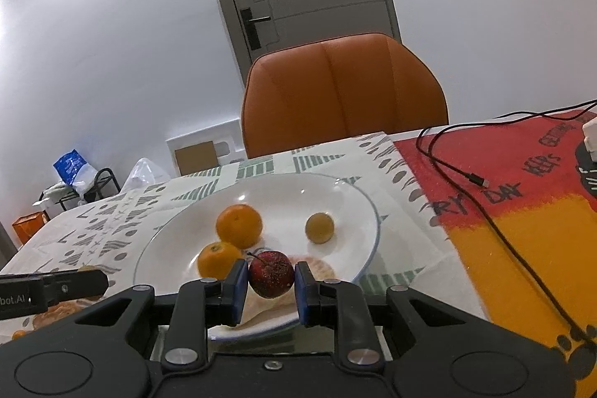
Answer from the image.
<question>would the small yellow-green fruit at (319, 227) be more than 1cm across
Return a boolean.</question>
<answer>true</answer>
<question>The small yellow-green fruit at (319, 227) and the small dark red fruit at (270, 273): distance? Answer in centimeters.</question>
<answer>13.7cm</answer>
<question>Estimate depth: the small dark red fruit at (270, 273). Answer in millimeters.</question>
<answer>127mm</answer>
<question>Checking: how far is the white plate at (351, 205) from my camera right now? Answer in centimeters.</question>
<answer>25.8cm</answer>
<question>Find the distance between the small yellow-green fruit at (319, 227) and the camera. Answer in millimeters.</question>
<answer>258mm</answer>
